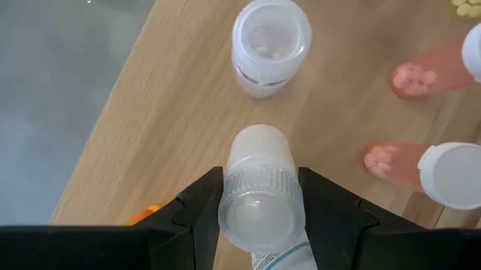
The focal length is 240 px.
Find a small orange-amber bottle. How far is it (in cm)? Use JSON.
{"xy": [443, 70], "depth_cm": 11.6}
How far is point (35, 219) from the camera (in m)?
1.17
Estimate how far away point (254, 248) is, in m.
0.09
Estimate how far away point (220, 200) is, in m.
0.09
